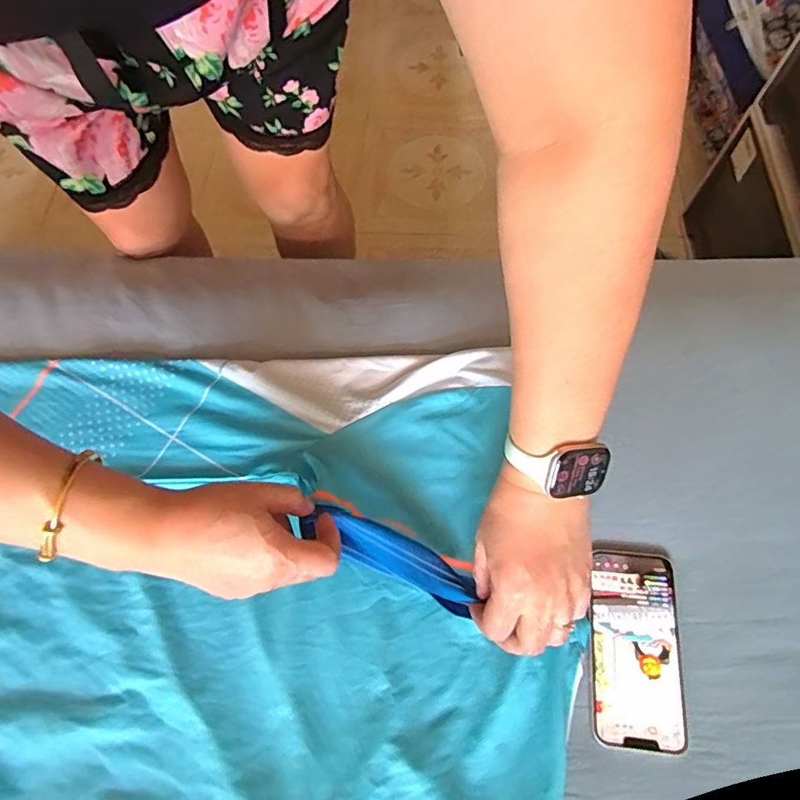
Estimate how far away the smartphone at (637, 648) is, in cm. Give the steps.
Edge pixels: (635, 544), (640, 750)
True size parallel to the image plane ≈ 16.9 cm
Size in the image = √((640 - 635)² + (750 - 544)²) = 206 px
Focal length ≈ 500 px
Depth = focal length × true size / size in the image = 500 × 16.9 / 206 = 41.0 cm
